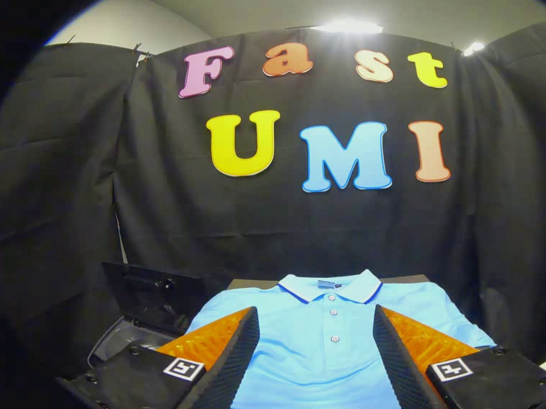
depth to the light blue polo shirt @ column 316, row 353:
0.19 meters.
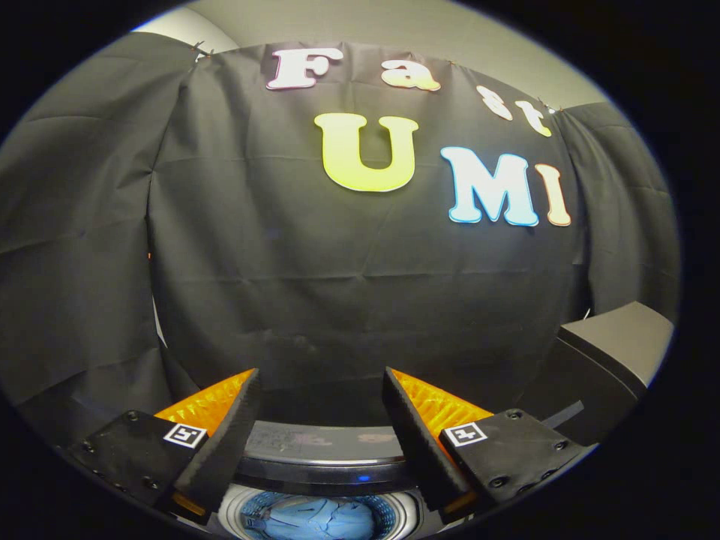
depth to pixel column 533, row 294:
0.74 meters.
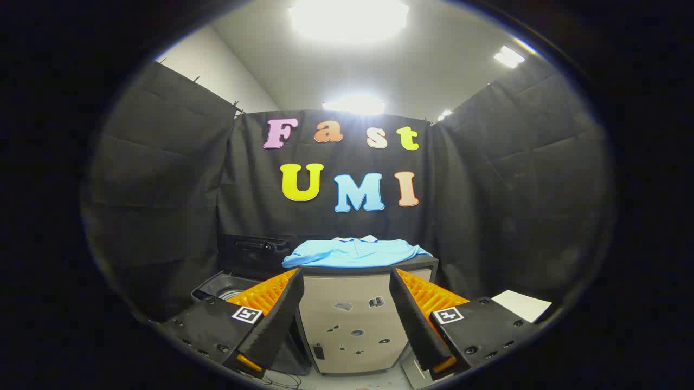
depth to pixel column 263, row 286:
0.10 meters.
